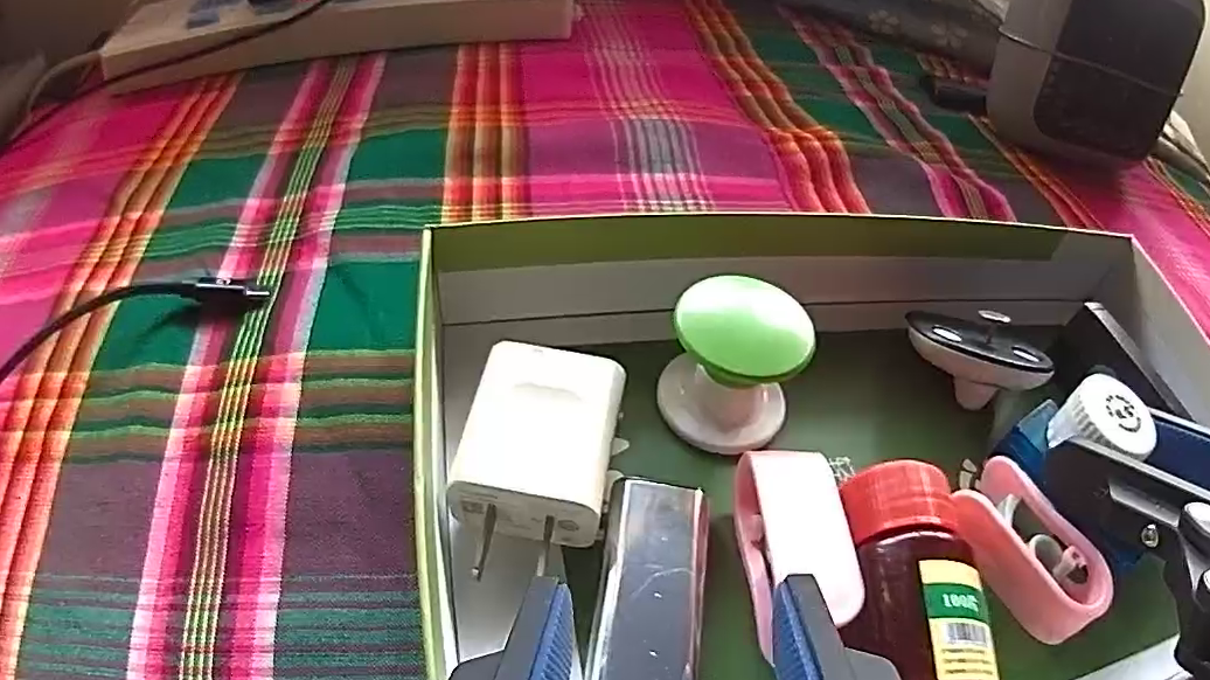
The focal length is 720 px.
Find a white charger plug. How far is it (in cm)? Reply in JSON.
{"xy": [541, 436], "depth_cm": 15.0}
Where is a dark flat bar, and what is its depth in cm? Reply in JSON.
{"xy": [646, 646], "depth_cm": 13.4}
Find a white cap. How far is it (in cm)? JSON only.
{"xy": [1113, 413], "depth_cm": 16.3}
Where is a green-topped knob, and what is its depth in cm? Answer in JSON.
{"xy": [745, 348], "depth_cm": 16.2}
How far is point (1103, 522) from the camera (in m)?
0.151
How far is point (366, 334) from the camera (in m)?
0.189
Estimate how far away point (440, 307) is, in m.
0.187
